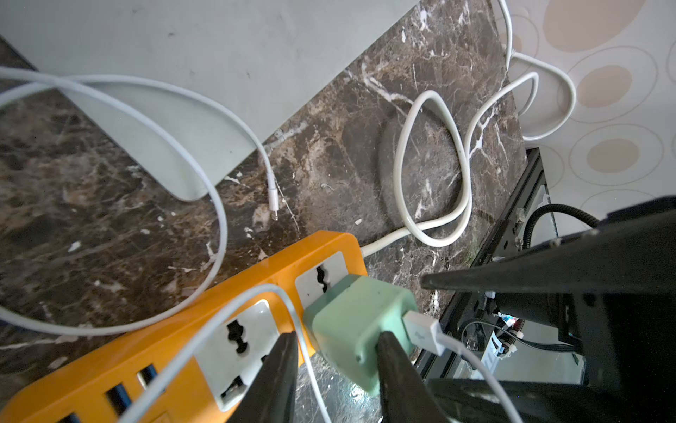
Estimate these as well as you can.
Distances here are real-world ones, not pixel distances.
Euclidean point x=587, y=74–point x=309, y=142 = 51 cm
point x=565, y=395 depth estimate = 10 cm
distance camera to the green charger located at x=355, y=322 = 10 cm
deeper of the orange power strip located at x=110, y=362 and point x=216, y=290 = Point x=216, y=290
